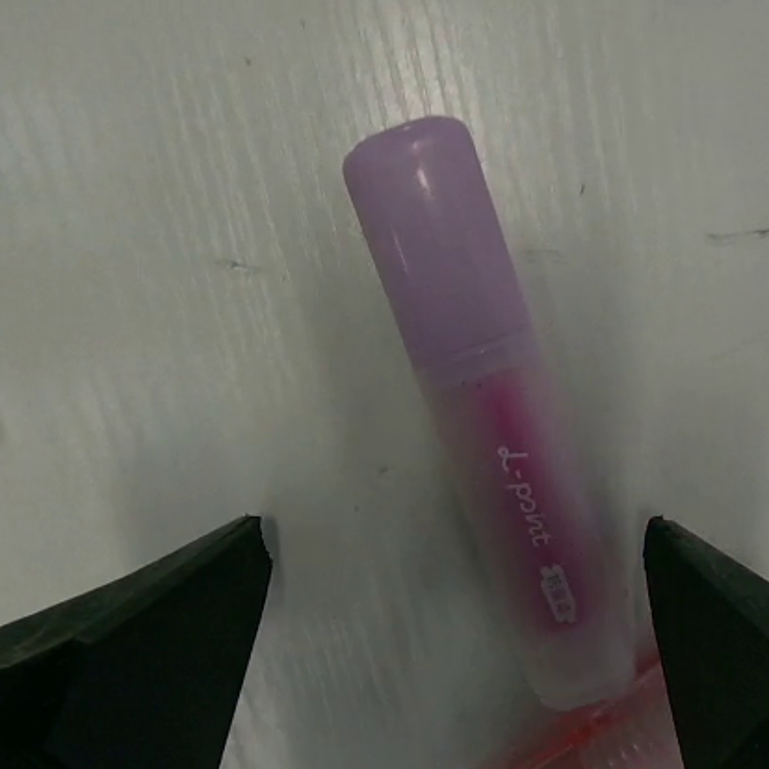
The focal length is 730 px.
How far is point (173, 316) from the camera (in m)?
0.142
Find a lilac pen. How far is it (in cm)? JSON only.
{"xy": [415, 175], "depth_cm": 12.2}
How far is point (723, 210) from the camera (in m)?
0.141
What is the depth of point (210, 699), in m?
0.117
